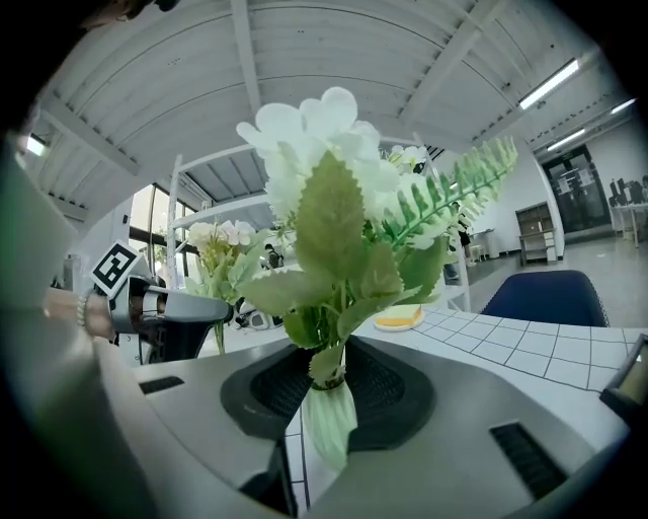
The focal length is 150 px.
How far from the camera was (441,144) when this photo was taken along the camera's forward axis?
5.953 ft

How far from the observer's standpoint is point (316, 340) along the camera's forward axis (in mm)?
91

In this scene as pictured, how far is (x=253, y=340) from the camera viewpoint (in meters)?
0.761

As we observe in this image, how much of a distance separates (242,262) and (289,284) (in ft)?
0.477

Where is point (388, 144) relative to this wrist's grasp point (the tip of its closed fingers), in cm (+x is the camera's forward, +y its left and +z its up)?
(91.3, -50.3, 100.0)

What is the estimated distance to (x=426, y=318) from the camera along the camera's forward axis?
396mm

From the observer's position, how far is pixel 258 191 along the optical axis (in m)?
1.376

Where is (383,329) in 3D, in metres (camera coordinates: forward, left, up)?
(0.401, -0.160, -0.198)

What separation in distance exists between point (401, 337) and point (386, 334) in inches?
1.91

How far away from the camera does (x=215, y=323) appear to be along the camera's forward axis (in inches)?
6.33

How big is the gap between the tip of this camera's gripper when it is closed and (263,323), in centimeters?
103.8

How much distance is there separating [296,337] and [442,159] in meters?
4.644

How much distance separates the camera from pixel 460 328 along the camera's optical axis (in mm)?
279

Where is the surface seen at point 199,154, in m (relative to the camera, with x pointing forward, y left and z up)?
(1.407, 1.664, 1.388)

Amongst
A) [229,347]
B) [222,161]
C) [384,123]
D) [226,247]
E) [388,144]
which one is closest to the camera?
[226,247]

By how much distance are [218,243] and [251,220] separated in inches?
38.00

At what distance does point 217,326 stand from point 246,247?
0.407ft

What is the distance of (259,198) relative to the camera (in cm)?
78.2

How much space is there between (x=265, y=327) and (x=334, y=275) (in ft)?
3.532

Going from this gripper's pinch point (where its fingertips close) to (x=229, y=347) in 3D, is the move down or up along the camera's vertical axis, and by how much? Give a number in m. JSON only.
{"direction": "down", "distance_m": 0.421}

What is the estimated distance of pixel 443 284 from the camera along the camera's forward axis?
55.48 inches

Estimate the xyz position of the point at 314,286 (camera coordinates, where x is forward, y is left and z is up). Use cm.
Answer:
(9.0, 0.8, -1.5)

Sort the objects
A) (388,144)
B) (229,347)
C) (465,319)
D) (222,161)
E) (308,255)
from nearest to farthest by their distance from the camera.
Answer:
(308,255) < (465,319) < (229,347) < (222,161) < (388,144)

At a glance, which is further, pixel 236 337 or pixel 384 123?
pixel 384 123

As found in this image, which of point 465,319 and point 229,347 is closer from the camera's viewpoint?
point 465,319

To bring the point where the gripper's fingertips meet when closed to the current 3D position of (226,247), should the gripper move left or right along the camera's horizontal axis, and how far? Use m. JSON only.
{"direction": "left", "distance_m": 0.140}

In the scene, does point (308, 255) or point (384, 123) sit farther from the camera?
point (384, 123)
